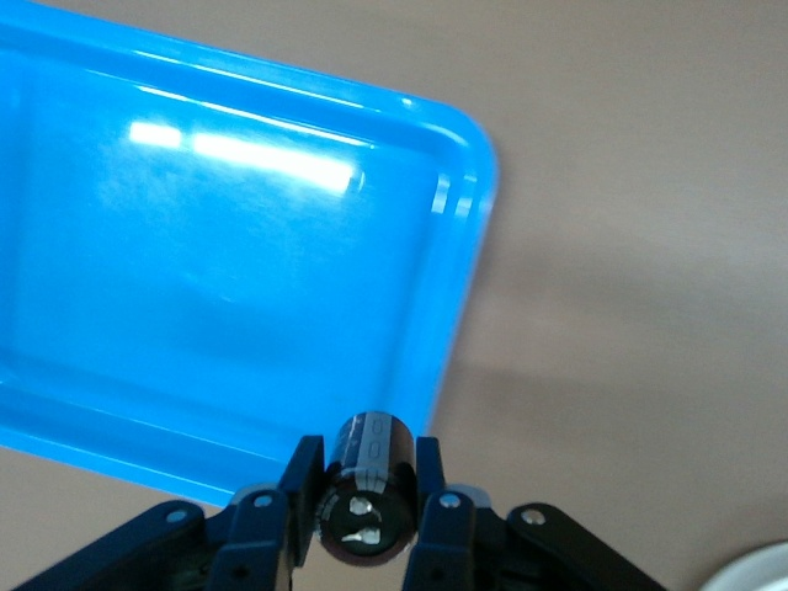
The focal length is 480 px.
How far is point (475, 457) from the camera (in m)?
0.314
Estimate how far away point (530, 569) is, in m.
0.103
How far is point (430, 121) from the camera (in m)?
0.250
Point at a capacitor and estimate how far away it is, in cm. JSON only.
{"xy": [365, 528], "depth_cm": 13.7}
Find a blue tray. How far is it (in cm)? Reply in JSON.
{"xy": [239, 237], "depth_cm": 29.5}
